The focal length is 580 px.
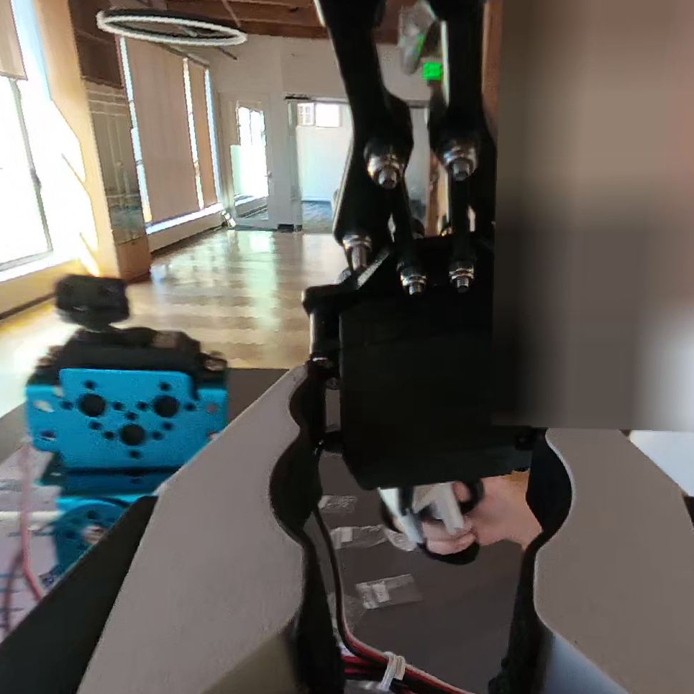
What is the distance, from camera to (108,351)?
19.6 centimetres

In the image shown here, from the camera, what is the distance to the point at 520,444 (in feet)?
0.376

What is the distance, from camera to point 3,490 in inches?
30.10

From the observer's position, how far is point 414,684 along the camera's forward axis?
0.430 meters

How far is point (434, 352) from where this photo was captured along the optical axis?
0.386ft

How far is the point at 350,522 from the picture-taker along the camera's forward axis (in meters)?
0.668

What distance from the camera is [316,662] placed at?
7.2 cm

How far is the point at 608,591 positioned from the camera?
6.8cm
